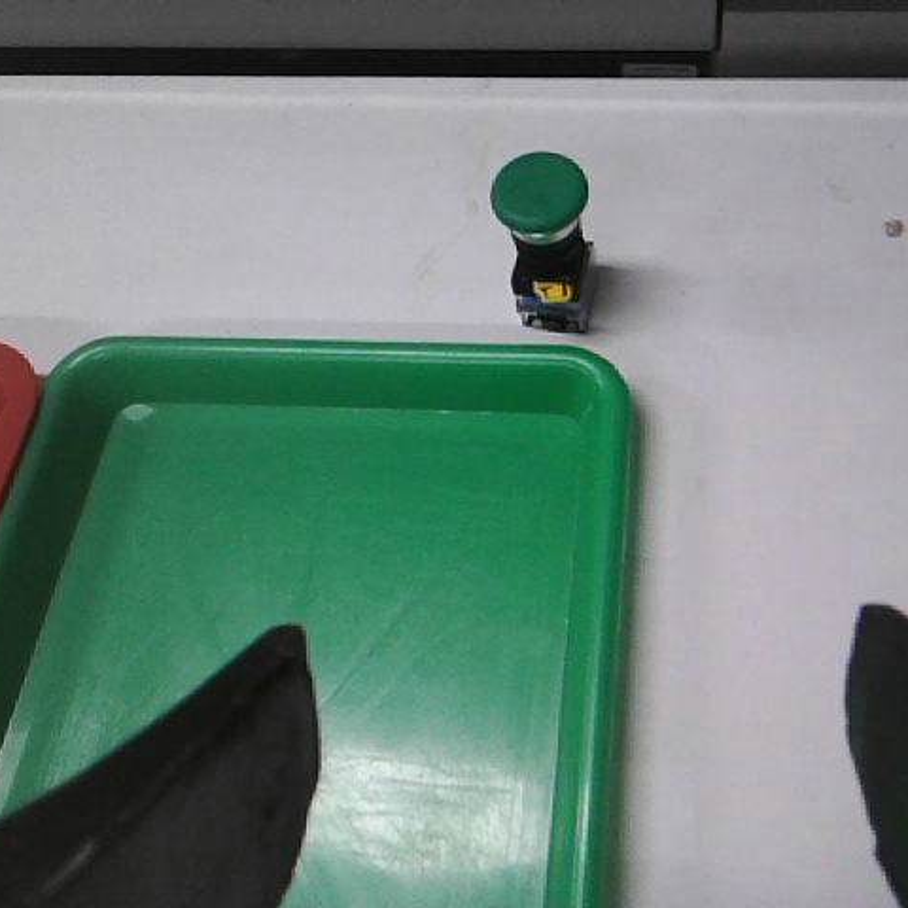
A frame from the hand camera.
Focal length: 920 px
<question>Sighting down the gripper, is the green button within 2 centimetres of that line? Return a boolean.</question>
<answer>False</answer>
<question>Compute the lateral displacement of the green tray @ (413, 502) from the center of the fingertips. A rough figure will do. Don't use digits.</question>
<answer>Left: seven centimetres.</answer>
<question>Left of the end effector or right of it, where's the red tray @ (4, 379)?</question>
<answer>Left.</answer>
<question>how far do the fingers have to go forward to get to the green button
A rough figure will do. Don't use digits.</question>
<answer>Twenty-seven centimetres.</answer>
